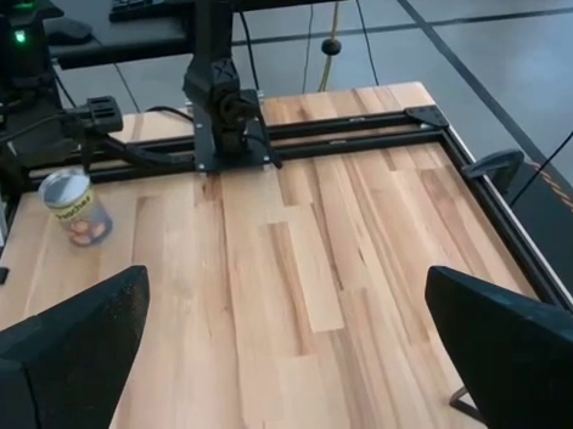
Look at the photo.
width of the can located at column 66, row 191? about 6.0 cm
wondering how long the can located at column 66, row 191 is about 11.7 cm
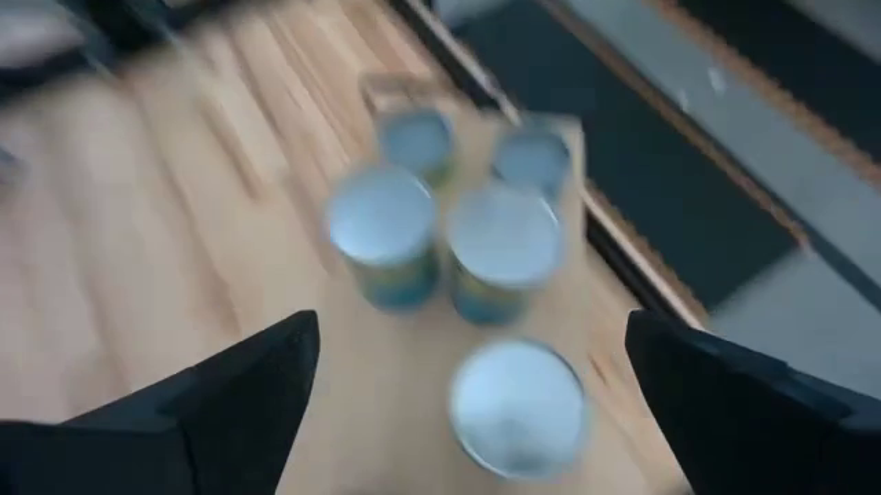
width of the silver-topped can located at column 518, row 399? about 7.0 cm
